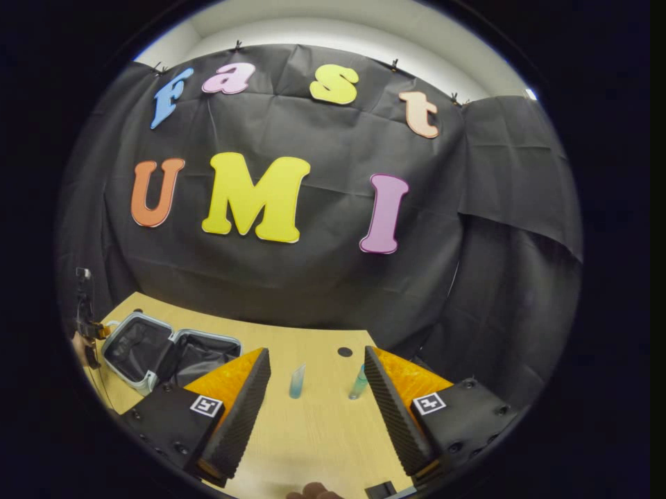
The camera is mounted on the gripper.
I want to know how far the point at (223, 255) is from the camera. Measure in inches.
30.5

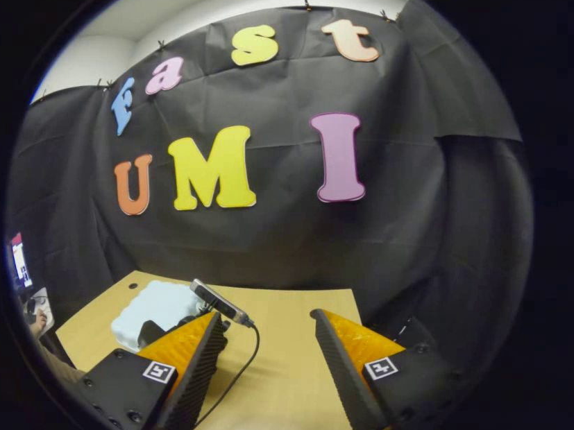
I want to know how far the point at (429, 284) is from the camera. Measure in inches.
31.2

